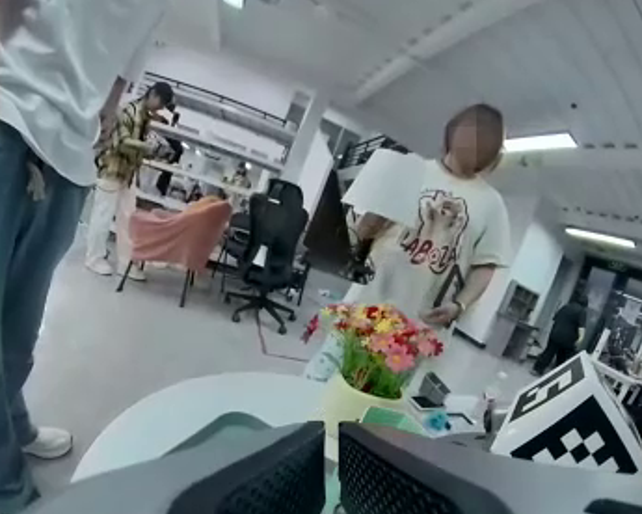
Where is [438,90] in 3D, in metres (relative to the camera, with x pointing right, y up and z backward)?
(1.268, 1.875, -2.779)

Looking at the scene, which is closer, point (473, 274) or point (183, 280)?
point (473, 274)

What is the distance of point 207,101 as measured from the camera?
2.913 meters

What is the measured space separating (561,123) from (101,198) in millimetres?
4188

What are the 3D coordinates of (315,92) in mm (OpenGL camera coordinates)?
(-87, 2202, -3526)

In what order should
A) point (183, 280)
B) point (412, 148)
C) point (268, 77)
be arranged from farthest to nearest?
point (412, 148) > point (268, 77) > point (183, 280)

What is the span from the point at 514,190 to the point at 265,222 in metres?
4.370

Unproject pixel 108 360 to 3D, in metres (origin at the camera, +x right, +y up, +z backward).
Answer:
(-1.067, -0.491, -1.166)

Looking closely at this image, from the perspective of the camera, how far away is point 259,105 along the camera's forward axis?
12.926 feet

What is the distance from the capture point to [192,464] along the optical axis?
0.206 ft

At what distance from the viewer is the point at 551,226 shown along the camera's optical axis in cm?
397.2

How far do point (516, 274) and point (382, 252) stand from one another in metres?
4.209

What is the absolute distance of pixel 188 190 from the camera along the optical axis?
3494 millimetres

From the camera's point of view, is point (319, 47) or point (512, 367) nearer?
point (319, 47)

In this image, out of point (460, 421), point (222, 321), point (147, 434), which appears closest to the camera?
point (147, 434)

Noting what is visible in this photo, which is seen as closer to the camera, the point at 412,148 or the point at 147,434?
the point at 147,434

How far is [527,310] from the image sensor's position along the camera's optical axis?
4.136 meters

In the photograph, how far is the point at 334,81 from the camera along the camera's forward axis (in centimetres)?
344.7

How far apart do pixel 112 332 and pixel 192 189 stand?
2.533 m

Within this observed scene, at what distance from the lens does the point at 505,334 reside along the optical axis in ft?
12.572

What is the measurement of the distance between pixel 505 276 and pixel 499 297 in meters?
0.343

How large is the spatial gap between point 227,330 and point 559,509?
2.091m

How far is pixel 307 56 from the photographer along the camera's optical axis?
3.065m
